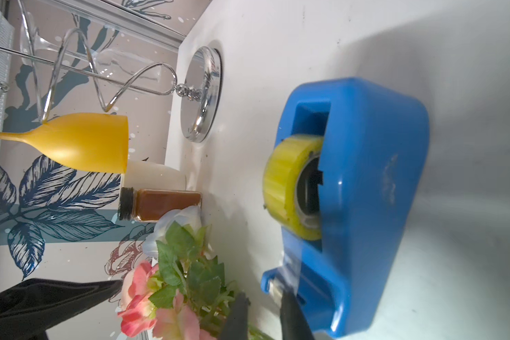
The distance between the lens and the spice jar @ (164,204) is 0.326 m.
Compared with the jaws, the spice jar @ (164,204) is off to the left.
